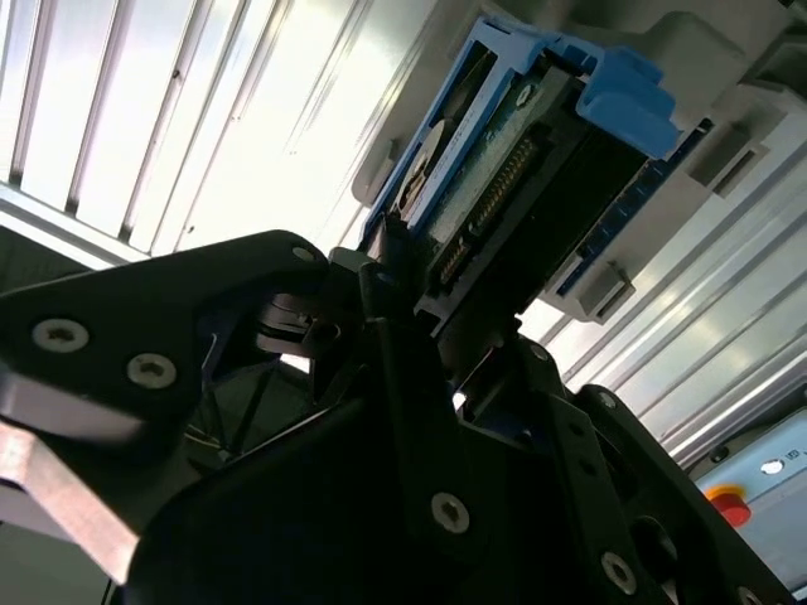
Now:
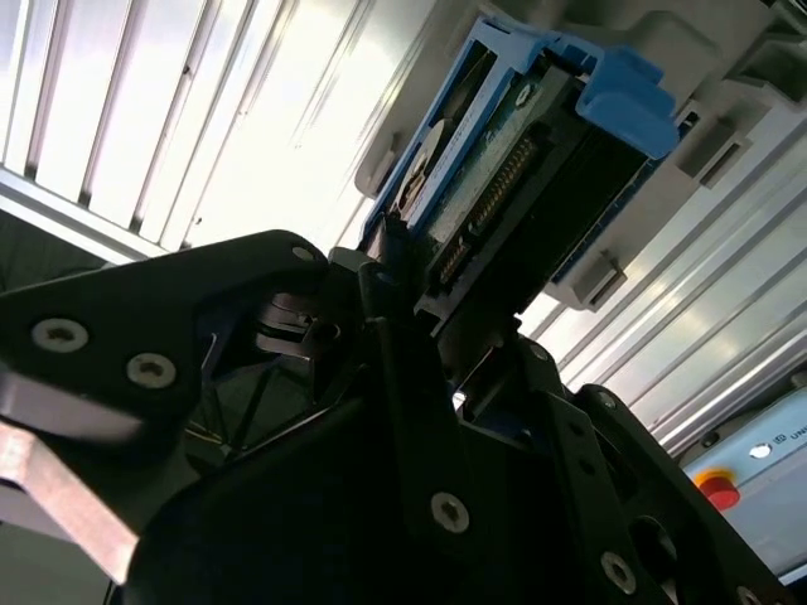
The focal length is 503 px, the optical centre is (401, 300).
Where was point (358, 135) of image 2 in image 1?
[356, 141]
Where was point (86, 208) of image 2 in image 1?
[73, 217]
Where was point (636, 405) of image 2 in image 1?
[643, 417]
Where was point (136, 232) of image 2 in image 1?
[126, 241]
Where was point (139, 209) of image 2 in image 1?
[128, 218]
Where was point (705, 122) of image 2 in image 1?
[719, 129]
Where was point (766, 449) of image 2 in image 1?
[778, 465]
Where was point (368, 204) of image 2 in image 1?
[367, 213]
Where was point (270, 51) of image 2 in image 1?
[264, 51]
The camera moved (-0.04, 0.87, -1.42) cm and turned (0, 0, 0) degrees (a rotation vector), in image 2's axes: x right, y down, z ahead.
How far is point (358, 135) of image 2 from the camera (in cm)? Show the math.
In image 1: (356, 141)
Lens distortion: small
Without the rotation = (356, 141) rotated by (0, 0, 0) degrees = (356, 141)
Parallax in y = 141 - 135 = 6 px, too small to triangulate
Depth by eye ≈ 34.3 cm
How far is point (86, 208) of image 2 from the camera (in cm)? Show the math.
In image 1: (73, 217)
Lens distortion: small
Without the rotation = (73, 217) rotated by (0, 0, 0) degrees = (73, 217)
Parallax in x = 73 - 86 = -13 px
Pixels from centre = 73 - 401 = -328 px
Depth = (focal length · move right - pixels from centre · move ahead) / parallax = (503 · (-0.04) - (-328) · (-1.42)) / (-13) = (-20.12 - 465.76) / (-13) = -485.88 / (-13) = 37.4 cm
